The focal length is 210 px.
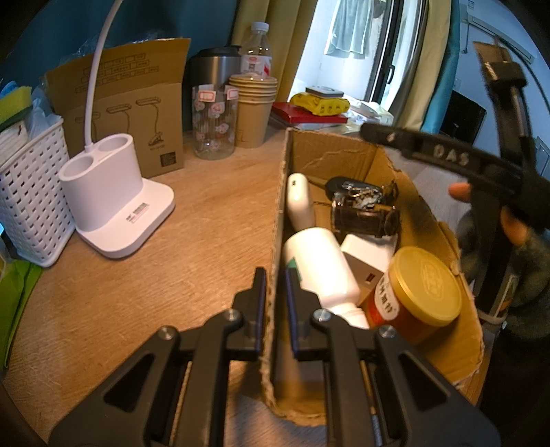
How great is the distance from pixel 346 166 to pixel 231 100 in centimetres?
17.4

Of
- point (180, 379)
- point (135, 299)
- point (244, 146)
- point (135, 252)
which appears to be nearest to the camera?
point (180, 379)

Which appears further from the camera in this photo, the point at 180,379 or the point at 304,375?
the point at 304,375

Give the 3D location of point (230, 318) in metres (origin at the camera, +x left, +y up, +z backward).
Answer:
(0.016, -0.037, -0.075)

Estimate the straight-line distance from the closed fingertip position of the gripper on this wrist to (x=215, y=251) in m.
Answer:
0.067

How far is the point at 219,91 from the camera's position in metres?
0.223

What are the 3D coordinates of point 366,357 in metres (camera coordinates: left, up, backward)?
(-0.037, -0.053, -0.064)

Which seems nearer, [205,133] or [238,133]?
[205,133]

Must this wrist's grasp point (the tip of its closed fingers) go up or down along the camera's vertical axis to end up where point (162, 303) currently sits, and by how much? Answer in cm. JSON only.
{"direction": "down", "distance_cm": 2.5}

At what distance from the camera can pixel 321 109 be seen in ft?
1.294

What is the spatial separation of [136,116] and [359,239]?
0.858 ft

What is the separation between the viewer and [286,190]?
184 mm

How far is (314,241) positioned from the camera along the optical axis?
139mm

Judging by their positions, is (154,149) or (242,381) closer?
(242,381)

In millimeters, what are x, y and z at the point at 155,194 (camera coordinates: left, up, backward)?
(124, 30, -198)

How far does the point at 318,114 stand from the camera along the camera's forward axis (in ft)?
1.323

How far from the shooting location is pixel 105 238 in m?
0.147

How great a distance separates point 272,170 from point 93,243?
0.235m

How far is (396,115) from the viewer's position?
925 mm

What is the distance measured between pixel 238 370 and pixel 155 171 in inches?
9.61

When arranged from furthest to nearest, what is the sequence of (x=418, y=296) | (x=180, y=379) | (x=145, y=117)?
(x=145, y=117) > (x=418, y=296) > (x=180, y=379)

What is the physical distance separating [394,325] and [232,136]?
29.1 cm

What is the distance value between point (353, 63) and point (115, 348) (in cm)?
208.5

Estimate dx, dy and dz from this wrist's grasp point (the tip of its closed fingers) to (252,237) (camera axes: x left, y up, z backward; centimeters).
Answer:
(1.9, 2.1, -6.3)

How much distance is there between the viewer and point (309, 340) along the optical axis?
68 mm

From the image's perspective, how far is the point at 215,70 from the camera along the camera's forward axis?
26.2 centimetres

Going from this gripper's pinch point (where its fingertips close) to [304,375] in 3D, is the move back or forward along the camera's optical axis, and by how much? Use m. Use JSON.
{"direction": "back", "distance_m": 0.020}
